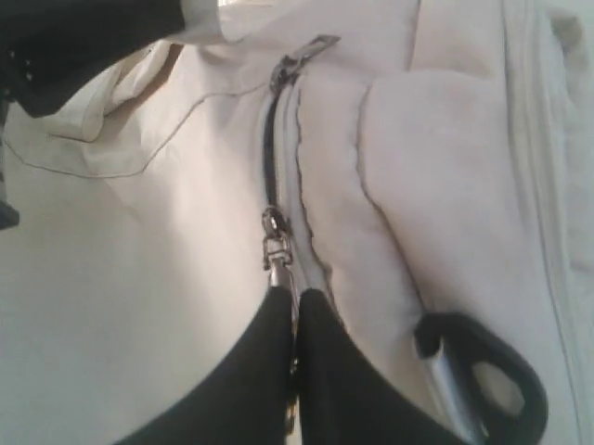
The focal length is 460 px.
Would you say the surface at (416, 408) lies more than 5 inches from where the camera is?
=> no
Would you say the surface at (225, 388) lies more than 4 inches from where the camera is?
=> no
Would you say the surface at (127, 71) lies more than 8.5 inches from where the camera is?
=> yes
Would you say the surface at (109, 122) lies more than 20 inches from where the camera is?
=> no
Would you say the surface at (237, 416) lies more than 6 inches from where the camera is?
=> no
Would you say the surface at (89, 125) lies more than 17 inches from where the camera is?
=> no
